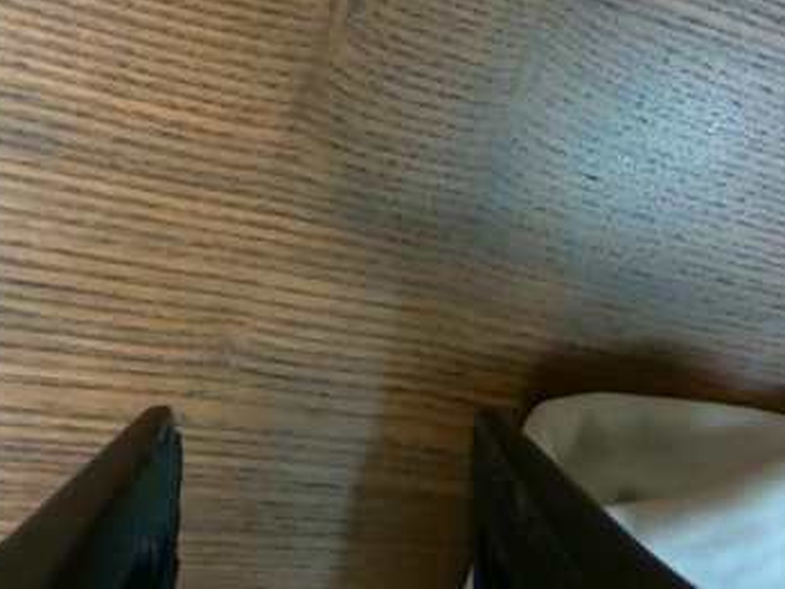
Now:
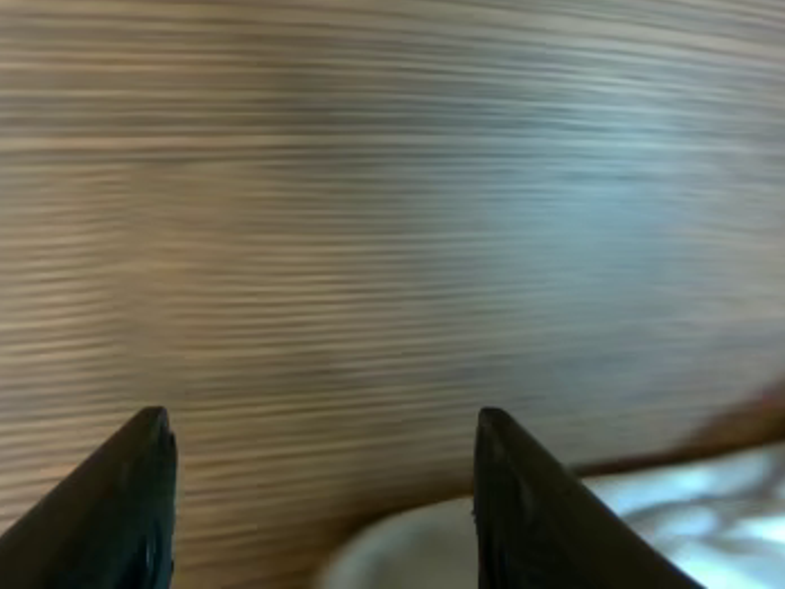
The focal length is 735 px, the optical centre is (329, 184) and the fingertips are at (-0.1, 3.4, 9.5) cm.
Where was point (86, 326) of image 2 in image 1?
[459, 154]
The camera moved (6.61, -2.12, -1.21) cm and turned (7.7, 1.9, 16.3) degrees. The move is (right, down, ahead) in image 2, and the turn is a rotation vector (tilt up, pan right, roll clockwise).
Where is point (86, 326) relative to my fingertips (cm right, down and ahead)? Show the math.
Match in image 1: (459, 154)
Lens distortion: small
Without the rotation = (459, 154) rotated by (-7.7, -1.9, -16.3) degrees = (435, 220)
Disparity in x = 435 − 86 = 349 px
Pixels from centre = 435 − 329 = 106 px
Depth = (focal length × move right − pixels from centre × move ahead) / disparity = (735 × 6.61 − 106 × (-1.21)) / 349 = (4858.35 − (-128.26)) / 349 = 4986.61 / 349 = 14.3 cm
Right of the camera = (x − centre x) × depth / focal length = (86 − 329) × 14.3 / 735 = -4.7 cm
Down from the camera = (y − centre y) × depth / focal length = (326 − 184) × 14.3 / 735 = 2.8 cm
From the fingertips = (right, down, depth) − fingertips = (-4.7, 2.8, 14.3) − (-0.1, 3.4, 9.5) = (-4.6, -0.6, 4.8) cm
Between the fingers? no
